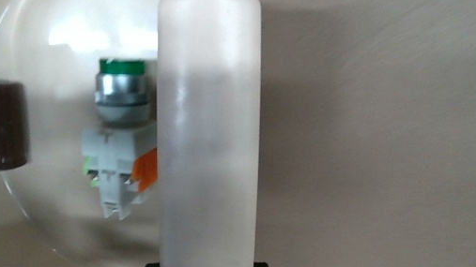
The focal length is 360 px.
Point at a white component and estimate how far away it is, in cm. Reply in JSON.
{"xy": [210, 19], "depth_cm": 11.4}
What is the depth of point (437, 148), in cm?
17.3
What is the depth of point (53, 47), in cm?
21.0
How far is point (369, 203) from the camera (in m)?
0.19
